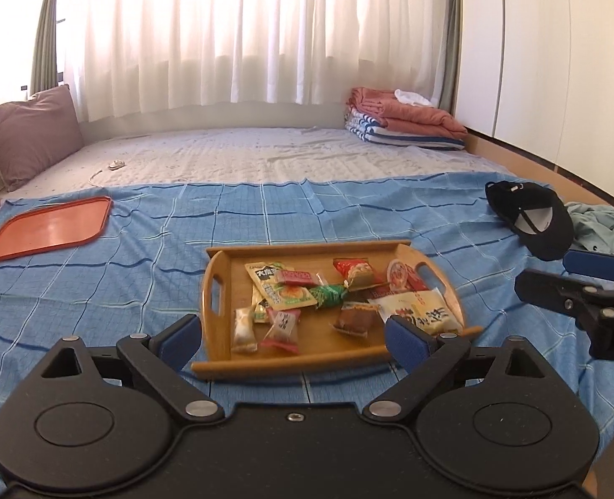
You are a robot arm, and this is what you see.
[request] I want to know how far the green candy @ 331,294 is from the black cap @ 536,221. Answer in metres. Format: JSON
[reply] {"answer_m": 0.693}
[request] Looking at this photo, what's the depth of the green candy @ 331,294? Answer in metres. Format: JSON
[reply] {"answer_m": 0.432}
[request] In terms of depth, which comes first from the camera: the wooden handled tray @ 230,271 or the black cap @ 536,221? Format: JSON
[reply] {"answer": "wooden handled tray"}
[request] Camera-wise, pixel 357,15 or pixel 426,87, which is closer? Format: JSON
[reply] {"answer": "pixel 357,15"}
[request] The empty orange tray @ 50,230 or pixel 277,23: which one is nearer the camera? Format: JSON
[reply] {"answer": "empty orange tray @ 50,230"}
[request] How far is it from the empty orange tray @ 50,230 over to the wooden handled tray @ 230,271? Answer in metres. Format: JSON
[reply] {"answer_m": 0.504}
[request] Looking at this photo, what's the depth of pixel 157,284? Answer in metres. Format: JSON
[reply] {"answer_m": 0.443}
[request] Of pixel 292,340 and pixel 306,67, which lies nearer to the camera? Format: JSON
[reply] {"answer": "pixel 292,340"}
